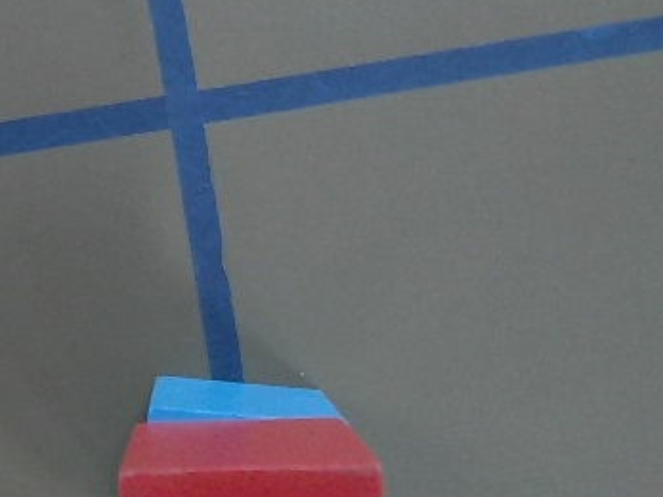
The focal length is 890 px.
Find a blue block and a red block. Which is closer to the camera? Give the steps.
Blue block: pixel (182, 398), depth ≈ 24.0 cm
Red block: pixel (228, 459), depth ≈ 18.3 cm
Comparison: 18.3 < 24.0
Closer: red block
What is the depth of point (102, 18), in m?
0.264
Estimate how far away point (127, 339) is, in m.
0.267
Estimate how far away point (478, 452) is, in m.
0.271
